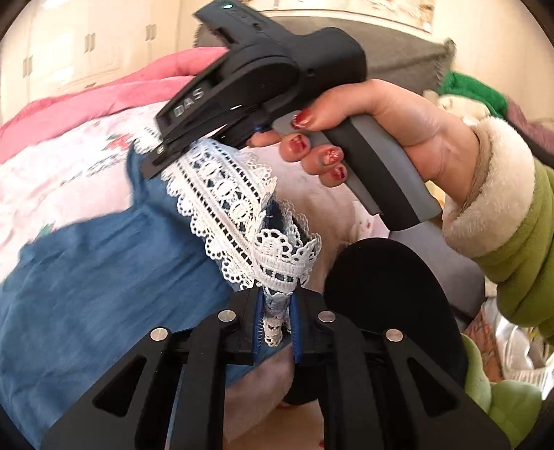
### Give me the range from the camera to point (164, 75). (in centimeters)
About 80.3 cm

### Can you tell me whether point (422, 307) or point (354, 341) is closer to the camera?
Point (354, 341)

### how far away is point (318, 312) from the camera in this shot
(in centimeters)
About 8.1 cm

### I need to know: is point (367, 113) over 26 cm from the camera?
No

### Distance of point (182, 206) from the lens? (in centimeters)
About 13.7 cm

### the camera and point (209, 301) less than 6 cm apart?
No

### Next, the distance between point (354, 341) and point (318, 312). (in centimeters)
About 2.2 cm

